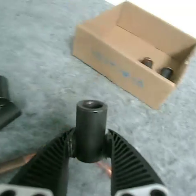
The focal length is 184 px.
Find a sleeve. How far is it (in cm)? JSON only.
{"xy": [91, 130], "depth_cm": 10.8}
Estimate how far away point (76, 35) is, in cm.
25.7
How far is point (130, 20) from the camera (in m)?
0.353
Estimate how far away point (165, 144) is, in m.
0.226
